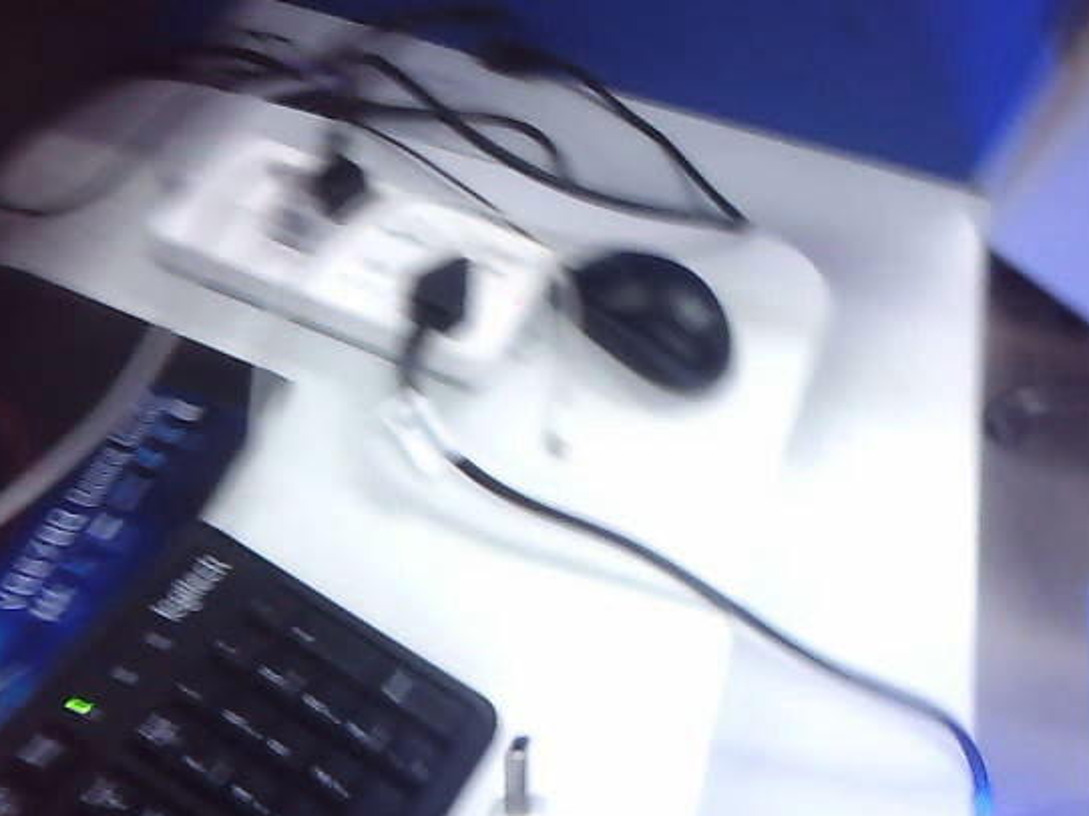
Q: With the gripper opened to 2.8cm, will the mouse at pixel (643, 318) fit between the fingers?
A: Nope
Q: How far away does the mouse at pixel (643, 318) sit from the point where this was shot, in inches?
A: Depth: 18.6in.
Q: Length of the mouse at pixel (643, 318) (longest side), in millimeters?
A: Looks like 101mm.
